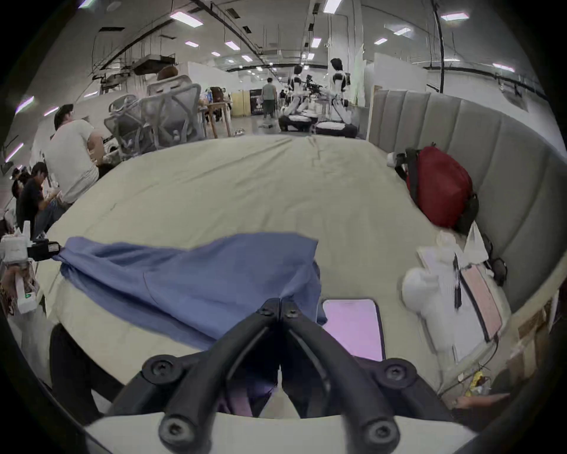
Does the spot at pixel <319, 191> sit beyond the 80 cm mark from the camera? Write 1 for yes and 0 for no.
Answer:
0
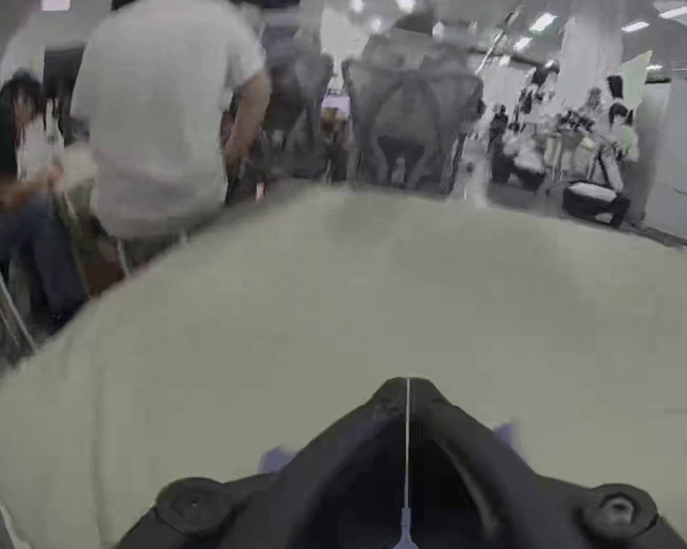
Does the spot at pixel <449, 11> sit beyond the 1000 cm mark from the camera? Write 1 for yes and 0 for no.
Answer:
0
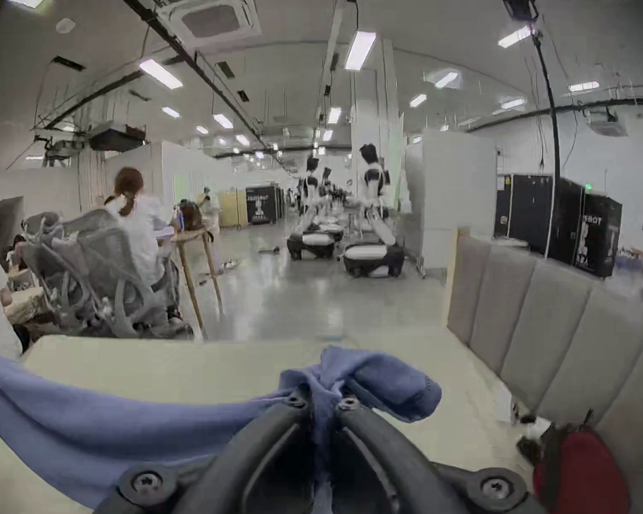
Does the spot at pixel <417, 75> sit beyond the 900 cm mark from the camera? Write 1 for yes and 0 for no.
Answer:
0
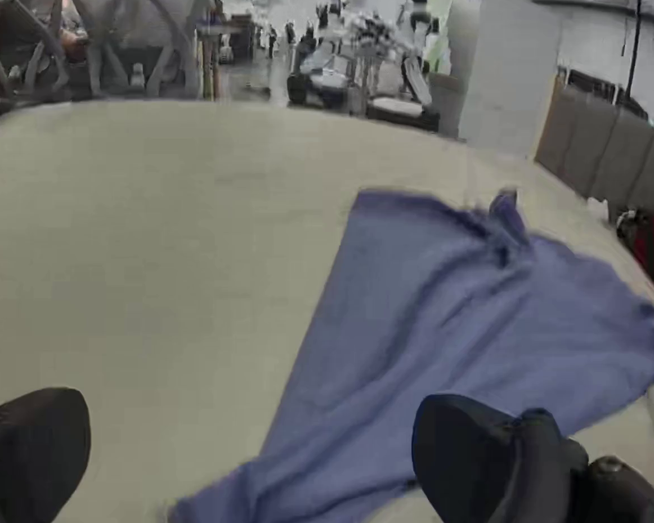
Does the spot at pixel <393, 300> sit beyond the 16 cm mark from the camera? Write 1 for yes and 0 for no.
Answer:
1
